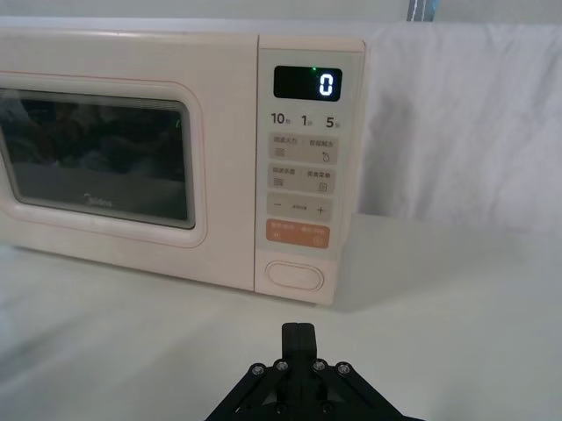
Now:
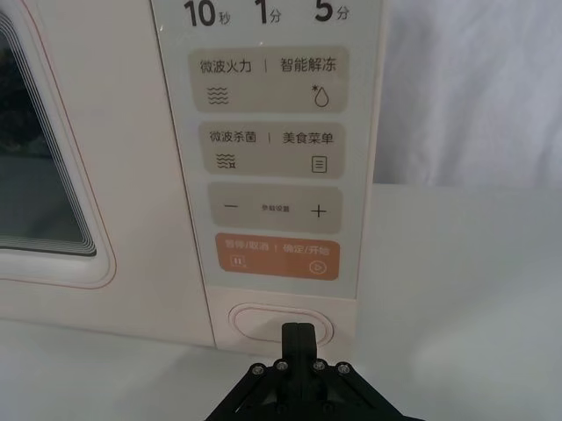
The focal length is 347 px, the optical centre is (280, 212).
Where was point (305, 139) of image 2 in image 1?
[317, 175]
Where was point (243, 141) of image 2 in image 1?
[288, 173]
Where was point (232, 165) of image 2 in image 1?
[281, 184]
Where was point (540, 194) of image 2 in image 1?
[482, 231]
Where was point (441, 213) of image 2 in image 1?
[407, 237]
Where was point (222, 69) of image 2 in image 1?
[283, 141]
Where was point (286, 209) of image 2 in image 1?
[305, 208]
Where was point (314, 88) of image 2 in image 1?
[323, 153]
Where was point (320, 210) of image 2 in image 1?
[321, 210]
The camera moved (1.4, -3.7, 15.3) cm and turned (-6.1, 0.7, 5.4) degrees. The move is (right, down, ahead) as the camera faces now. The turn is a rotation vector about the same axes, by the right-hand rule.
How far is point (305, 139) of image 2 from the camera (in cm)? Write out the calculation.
Match in image 1: (317, 175)
Lens distortion: small
Without the rotation = (317, 175) rotated by (6.1, -0.7, -5.4) degrees = (308, 134)
Disparity in y = 134 - 139 = -5 px, too small to triangulate
Depth by eye ≈ 13.3 cm
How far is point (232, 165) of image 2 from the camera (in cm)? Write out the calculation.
Match in image 1: (281, 184)
Lens distortion: small
Without the rotation = (281, 184) rotated by (6.1, -0.7, -5.4) degrees = (272, 147)
Disparity in x = 272 - 232 = 40 px
Pixels from centre = 272 - 280 = -8 px
Depth = (focal length * move right - pixels from centre * move ahead) / disparity = (347 * 1.4 - (-8) * 15.3) / 40 = (485.8 - (-122.4)) / 40 = 608.2 / 40 = 15.2 cm
